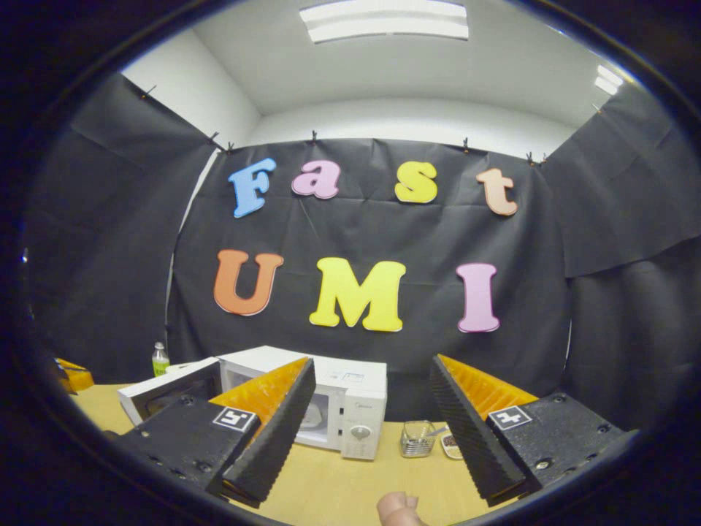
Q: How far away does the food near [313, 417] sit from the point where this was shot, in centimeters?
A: 51.5 centimeters
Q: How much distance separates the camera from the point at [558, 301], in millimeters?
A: 725 millimeters
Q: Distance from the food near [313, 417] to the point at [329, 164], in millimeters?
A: 1236 millimeters
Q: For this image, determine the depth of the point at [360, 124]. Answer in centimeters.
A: 171.4 centimeters
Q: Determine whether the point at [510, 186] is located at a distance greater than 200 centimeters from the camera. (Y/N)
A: N
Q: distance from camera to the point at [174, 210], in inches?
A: 37.1 inches
